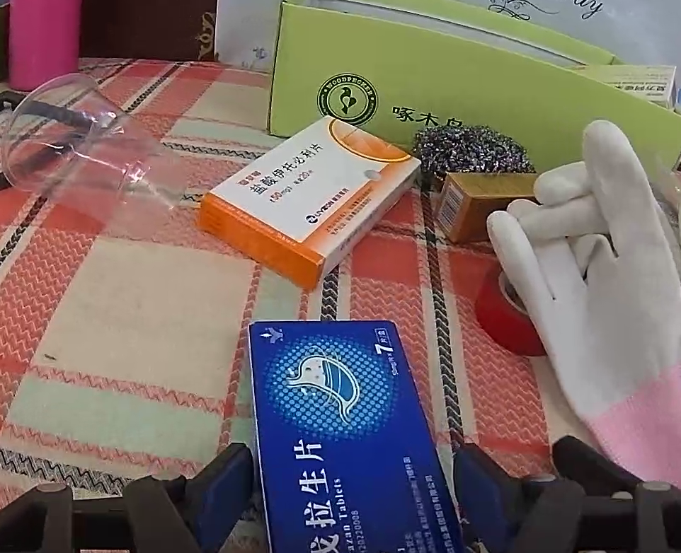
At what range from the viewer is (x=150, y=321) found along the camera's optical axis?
7.86 inches

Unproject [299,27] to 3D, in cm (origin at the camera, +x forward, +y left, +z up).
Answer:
(27.9, 2.4, 14.4)

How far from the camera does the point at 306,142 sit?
0.283 metres

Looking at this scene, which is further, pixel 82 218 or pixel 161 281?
pixel 82 218

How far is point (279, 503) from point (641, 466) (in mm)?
151

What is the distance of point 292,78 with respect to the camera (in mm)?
301

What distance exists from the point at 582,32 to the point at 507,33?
2.90 inches

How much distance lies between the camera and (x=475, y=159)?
0.947 ft

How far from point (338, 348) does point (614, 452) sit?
4.92 inches

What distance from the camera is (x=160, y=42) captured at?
16.96 inches

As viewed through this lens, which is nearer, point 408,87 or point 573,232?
point 573,232

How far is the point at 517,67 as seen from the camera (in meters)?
0.282

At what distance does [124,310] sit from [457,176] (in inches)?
7.01

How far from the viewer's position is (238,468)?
0.421 feet

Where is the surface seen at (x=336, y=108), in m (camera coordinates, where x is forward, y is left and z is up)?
(0.312, 0.003, 0.103)

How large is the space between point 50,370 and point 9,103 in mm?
266

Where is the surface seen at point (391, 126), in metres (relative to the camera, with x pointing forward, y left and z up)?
(0.317, -0.031, 0.093)

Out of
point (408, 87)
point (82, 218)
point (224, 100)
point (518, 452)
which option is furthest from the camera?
point (224, 100)

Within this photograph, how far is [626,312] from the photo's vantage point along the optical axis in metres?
0.203

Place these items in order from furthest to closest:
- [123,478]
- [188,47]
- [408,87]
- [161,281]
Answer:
[188,47], [408,87], [161,281], [123,478]

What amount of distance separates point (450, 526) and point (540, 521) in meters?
0.057

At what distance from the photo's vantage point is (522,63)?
280mm

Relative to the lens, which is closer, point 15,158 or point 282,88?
point 15,158
